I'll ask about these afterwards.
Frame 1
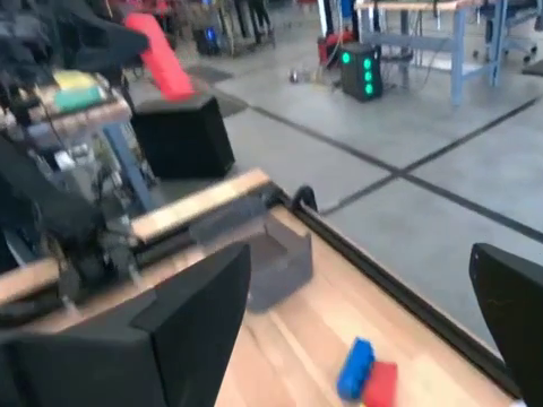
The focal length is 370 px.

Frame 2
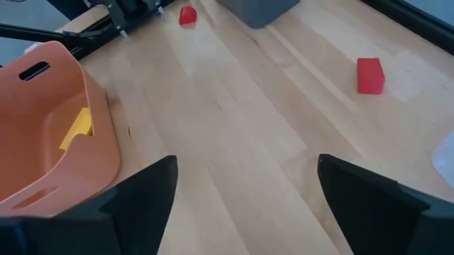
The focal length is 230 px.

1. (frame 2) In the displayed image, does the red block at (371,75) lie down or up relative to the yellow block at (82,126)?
up
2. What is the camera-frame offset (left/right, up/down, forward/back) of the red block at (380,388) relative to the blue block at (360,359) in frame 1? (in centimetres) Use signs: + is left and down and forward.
(-2.1, 2.4, -1.8)
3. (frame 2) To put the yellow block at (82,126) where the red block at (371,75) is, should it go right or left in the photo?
right
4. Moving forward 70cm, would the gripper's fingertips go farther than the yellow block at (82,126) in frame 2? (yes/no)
Yes
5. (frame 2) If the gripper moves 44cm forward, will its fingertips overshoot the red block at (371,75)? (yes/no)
Yes
